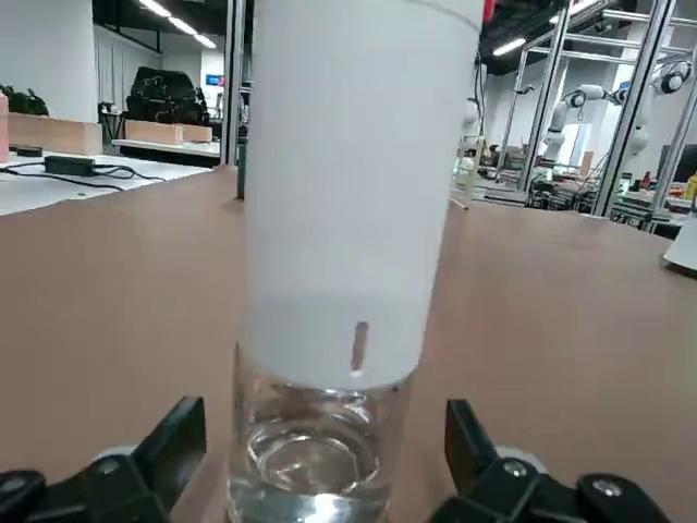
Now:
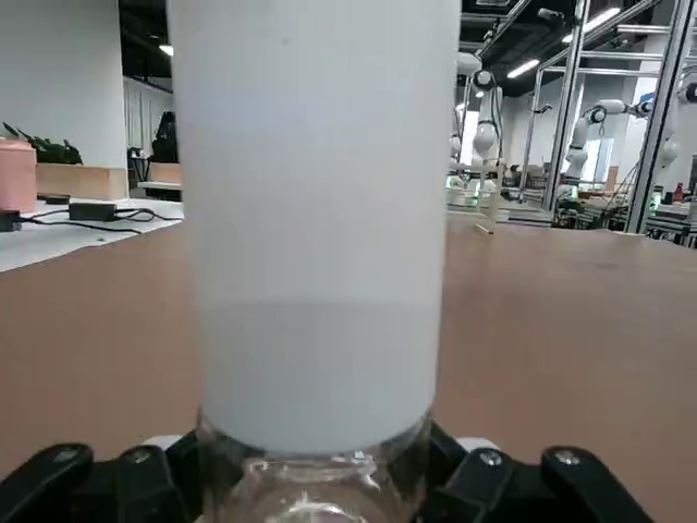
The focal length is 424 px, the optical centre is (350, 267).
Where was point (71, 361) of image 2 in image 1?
[71, 301]
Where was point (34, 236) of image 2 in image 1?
[9, 187]
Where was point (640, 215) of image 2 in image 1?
[606, 200]
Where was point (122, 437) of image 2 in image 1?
[129, 364]
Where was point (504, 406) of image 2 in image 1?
[466, 354]
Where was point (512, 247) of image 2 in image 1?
[485, 223]
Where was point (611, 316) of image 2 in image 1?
[568, 287]
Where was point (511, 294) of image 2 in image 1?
[480, 264]
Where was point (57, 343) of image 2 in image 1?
[55, 286]
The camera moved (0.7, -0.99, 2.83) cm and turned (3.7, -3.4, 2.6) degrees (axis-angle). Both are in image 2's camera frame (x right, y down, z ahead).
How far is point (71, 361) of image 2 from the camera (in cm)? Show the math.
Match in image 1: (71, 301)
Lens distortion: small
Corrected for the turn = (71, 301) rotated by (-3.7, 3.4, -2.6) degrees = (106, 339)
Disparity in x = 106 − 71 = 35 px
Pixels from centre = 106 − 350 = -244 px
Depth = (focal length × move right − pixels from centre × move ahead) ÷ disparity = (424 × 0.7 − (-244) × 2.83) ÷ 35 = (296.8 − (-690.52)) ÷ 35 = 987.32 ÷ 35 = 28.2 cm
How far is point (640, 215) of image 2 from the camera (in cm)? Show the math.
Match in image 1: (606, 200)
Lens distortion: small
Corrected for the turn = (606, 200) rotated by (-3.7, 3.4, -2.6) degrees = (636, 213)
Disparity in x = 636 − 640 = -4 px, too small to triangulate
Depth by eye ≈ 130.9 cm
